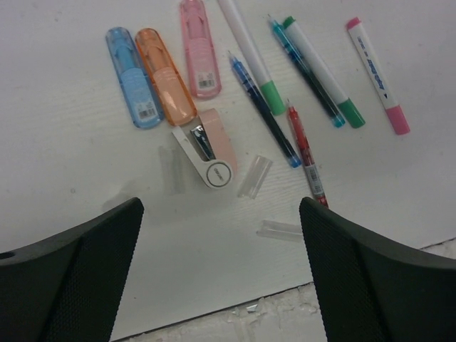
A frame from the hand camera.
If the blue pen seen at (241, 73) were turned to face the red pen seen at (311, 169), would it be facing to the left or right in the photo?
Right.
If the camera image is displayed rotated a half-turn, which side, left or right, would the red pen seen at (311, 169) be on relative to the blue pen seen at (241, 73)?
Left.
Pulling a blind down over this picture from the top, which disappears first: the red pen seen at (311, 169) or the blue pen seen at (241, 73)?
The blue pen.
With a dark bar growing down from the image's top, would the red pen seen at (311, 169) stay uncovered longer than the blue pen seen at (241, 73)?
Yes.
